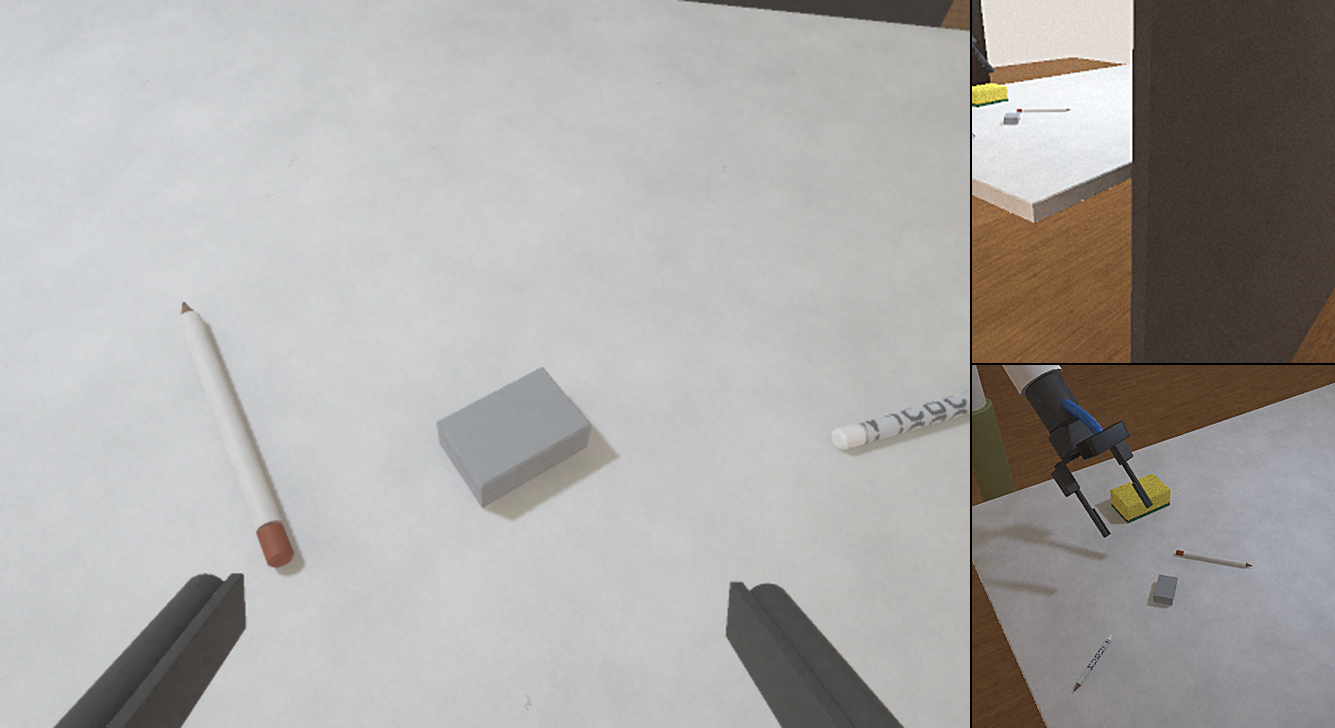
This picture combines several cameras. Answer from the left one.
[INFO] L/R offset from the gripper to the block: right 0.8 cm
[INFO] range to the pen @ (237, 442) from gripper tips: 13.9 cm
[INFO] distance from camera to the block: 20.6 cm
